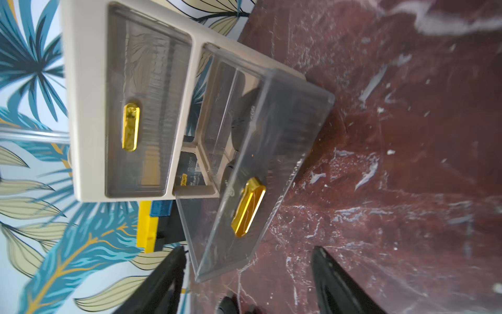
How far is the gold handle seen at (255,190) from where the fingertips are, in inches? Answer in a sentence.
The distance separating the gold handle seen at (255,190) from the fingertips is 1.7 in.
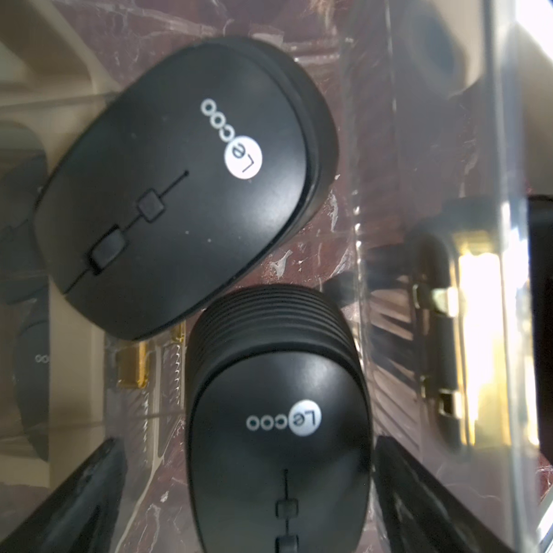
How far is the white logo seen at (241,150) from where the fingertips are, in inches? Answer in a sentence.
The distance separating the white logo seen at (241,150) from the fingertips is 3.2 in.
